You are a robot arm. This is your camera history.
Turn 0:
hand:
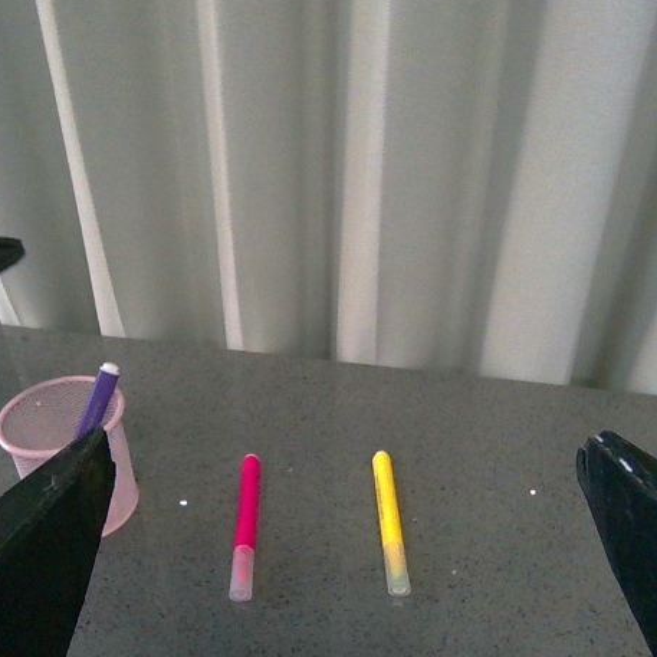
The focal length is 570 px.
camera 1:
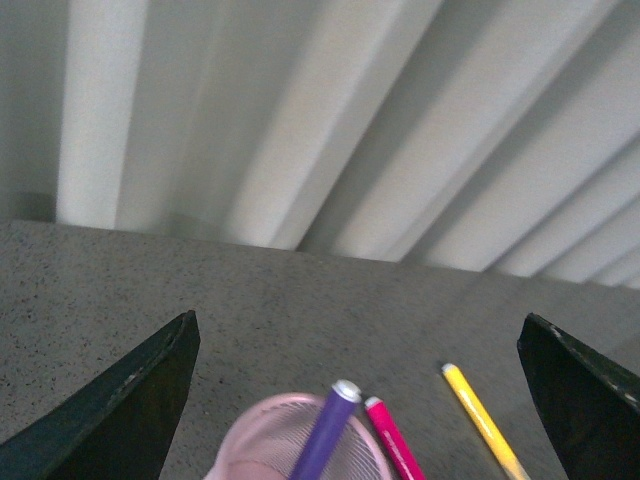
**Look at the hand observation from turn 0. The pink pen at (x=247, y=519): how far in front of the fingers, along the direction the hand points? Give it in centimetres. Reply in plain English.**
It's 22.9 cm.

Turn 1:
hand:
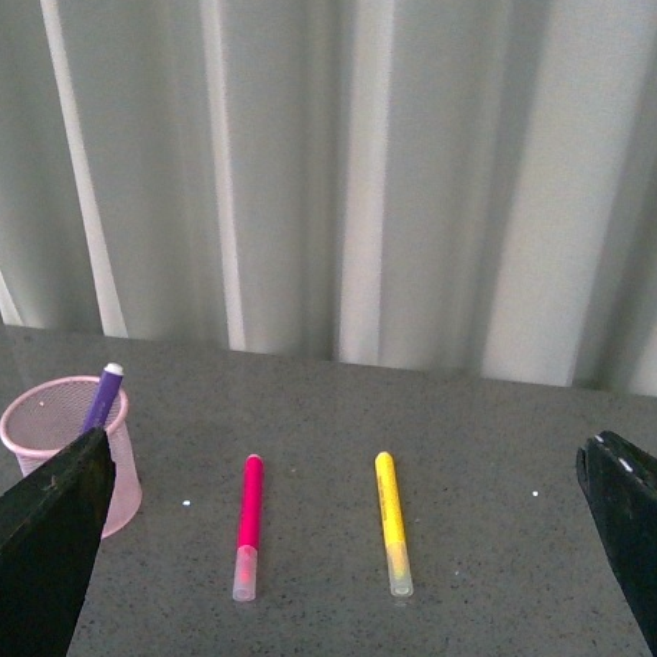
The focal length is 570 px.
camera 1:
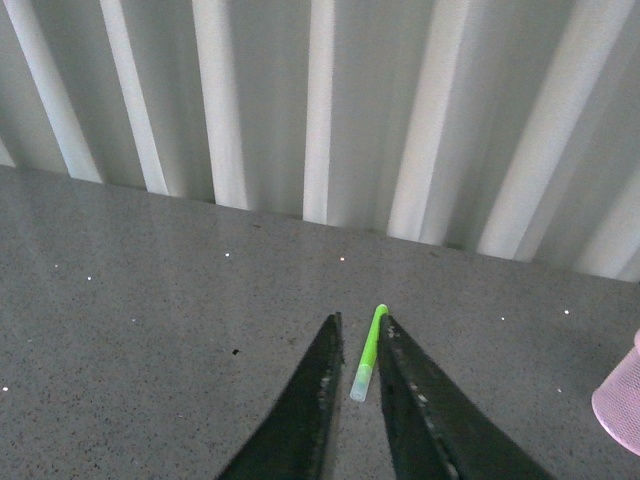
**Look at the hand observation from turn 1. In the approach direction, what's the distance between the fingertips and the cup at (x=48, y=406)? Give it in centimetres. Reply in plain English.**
About 27.0 cm.

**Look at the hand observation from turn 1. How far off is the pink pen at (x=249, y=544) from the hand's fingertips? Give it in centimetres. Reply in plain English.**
Around 35.9 cm to the pink pen at (x=249, y=544).

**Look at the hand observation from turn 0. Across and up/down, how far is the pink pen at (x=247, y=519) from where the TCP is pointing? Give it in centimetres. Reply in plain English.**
I'd say 4.2 cm left and 28.6 cm down.

